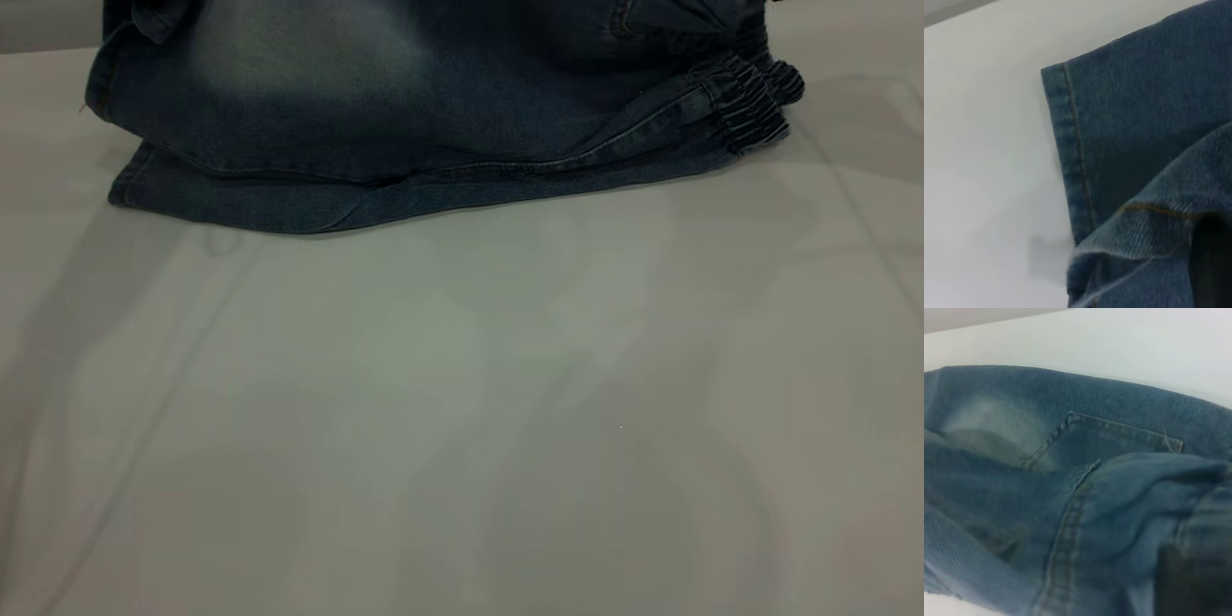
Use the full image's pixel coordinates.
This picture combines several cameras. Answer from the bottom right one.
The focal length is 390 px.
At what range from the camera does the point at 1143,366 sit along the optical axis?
0.35 metres

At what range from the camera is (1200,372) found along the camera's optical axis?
31.3 cm

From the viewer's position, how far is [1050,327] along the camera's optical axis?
0.45 meters

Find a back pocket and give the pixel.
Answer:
(1102, 439)

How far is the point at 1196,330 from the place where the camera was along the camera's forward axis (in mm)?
327

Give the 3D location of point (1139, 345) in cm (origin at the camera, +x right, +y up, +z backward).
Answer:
(5.6, 10.7, -35.9)

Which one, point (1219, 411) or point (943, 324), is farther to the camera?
point (943, 324)

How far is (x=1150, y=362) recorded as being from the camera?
1.136 feet

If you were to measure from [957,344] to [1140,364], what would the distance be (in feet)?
1.03

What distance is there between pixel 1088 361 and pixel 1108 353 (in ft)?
0.08

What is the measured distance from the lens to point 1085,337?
0.40 metres

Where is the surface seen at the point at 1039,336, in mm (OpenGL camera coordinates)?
(-45, 144, -453)

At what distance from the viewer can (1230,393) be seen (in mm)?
292

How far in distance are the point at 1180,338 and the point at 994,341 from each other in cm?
26.2

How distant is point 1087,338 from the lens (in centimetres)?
40.2
